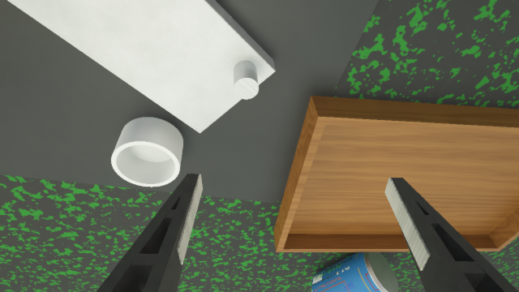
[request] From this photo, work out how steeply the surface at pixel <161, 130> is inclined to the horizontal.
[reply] Around 89°.
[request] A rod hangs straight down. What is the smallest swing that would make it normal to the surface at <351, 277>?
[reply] Around 80°.
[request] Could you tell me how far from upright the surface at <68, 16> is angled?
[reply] Around 90°.
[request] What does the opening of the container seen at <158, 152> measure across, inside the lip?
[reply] Around 5.0 cm.
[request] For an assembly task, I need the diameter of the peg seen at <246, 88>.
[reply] Around 1.7 cm.
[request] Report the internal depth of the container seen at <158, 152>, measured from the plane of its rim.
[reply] Around 2.9 cm.
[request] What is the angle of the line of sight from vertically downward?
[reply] Around 43°.
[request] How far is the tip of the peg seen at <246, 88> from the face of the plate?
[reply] Around 2.5 cm.
